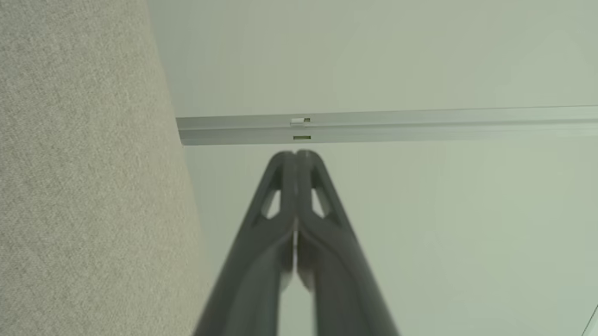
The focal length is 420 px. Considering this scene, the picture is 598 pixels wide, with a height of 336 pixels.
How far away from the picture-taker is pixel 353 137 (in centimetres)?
80.3

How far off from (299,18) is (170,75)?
0.258 metres

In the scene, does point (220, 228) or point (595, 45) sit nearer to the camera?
point (595, 45)

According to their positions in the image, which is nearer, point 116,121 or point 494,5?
point 116,121

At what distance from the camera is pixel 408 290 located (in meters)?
1.056

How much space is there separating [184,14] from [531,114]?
0.639 m

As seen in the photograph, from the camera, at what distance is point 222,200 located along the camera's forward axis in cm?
92.9

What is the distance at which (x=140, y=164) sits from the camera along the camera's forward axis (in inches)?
13.09

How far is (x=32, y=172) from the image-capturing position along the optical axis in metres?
0.206

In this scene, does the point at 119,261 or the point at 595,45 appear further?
the point at 595,45

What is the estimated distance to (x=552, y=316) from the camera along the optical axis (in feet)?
3.549

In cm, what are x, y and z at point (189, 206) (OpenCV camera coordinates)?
(-12.7, 4.4, 48.7)

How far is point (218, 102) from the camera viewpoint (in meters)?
0.778

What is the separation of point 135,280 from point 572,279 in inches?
40.87

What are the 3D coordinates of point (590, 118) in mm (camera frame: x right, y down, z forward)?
(529, -91, 755)

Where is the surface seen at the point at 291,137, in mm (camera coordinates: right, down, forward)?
(-13, -63, 816)

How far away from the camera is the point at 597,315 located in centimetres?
106.7

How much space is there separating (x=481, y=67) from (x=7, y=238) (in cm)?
71.8

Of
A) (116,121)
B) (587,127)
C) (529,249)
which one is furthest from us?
(529,249)

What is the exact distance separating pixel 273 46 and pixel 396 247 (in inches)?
21.42

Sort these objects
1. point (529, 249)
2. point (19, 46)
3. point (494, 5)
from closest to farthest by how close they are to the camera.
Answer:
point (19, 46)
point (494, 5)
point (529, 249)

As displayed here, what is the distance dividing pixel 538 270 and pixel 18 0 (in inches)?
43.48

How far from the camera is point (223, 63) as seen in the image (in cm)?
72.8
